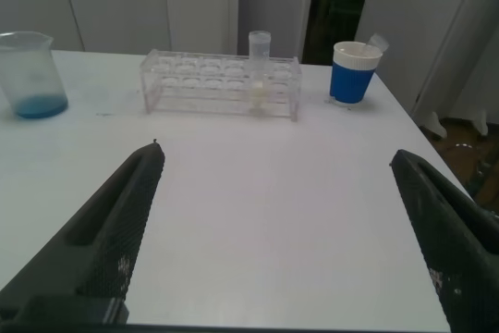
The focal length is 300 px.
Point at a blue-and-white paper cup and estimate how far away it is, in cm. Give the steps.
Pixel: (357, 59)
Edge pixels: (353, 102), (358, 42)
Span in the image = √((358 - 353)² + (102 - 42)²) = 60 px
Real span ≈ 10.0 cm
Distance from the camera = focal length × real span / span in the image = 300 × 10.0 / 60 = 50.0 cm
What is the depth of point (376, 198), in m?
0.353
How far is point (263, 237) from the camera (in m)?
0.304
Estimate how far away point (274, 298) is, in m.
0.257
